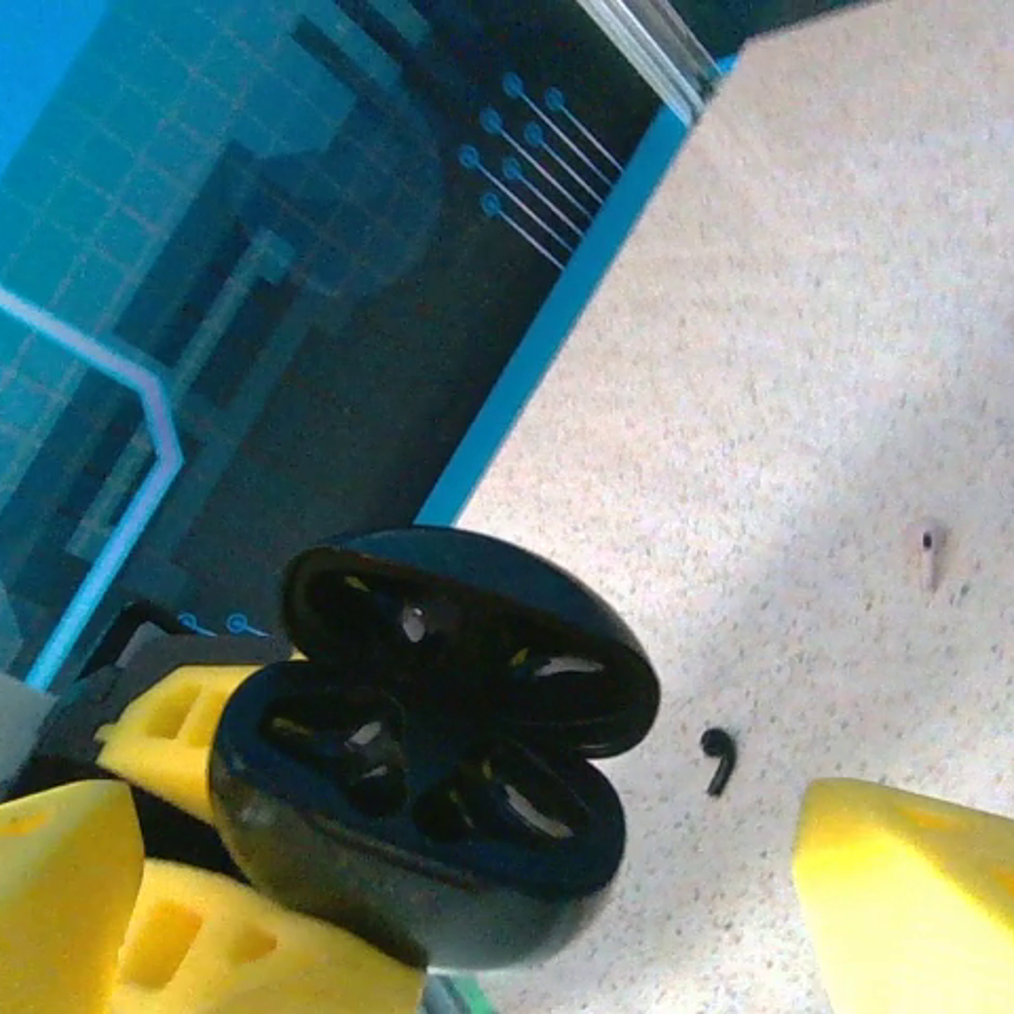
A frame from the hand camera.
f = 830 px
width of the black charging case? (Unit: millimeters) Roughly is fine. Leave out the unit.
45
